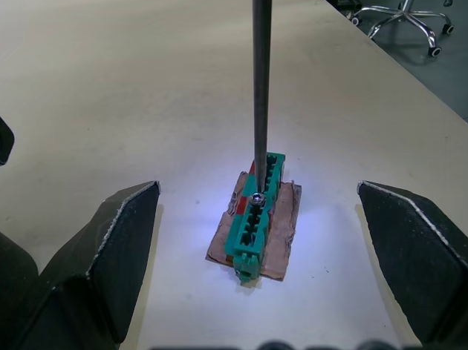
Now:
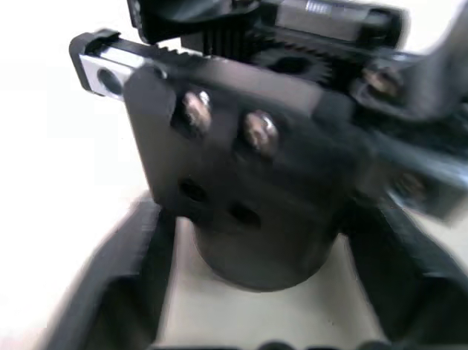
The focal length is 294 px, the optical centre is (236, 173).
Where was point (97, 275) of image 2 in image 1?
moved
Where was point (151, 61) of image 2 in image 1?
moved
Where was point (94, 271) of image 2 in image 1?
moved
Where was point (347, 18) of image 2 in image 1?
out of view
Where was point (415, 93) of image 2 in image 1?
out of view
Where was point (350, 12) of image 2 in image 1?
out of view
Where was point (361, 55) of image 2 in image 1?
out of view
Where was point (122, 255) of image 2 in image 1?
moved
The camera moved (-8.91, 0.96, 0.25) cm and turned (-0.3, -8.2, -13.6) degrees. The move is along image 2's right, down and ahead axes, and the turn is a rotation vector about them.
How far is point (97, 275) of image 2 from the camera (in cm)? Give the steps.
Match in image 1: it moved, so can't triangulate
Depth by eye ≈ 5.8 cm
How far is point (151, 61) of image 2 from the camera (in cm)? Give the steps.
Match in image 1: it moved, so can't triangulate
Depth by eye ≈ 6.0 cm
